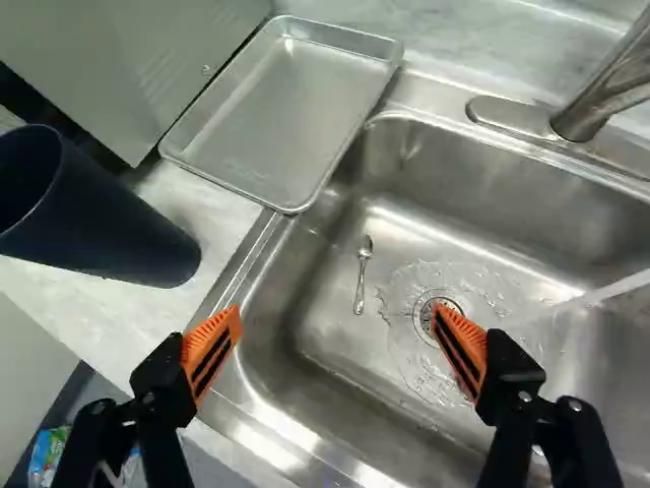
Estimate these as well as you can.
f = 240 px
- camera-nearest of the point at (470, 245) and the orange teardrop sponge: can't see any orange teardrop sponge
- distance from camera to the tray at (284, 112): 36.1 centimeters
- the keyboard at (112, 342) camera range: not in view
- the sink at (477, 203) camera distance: 41.4 centimeters
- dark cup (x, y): (96, 208)
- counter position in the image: (102, 305)
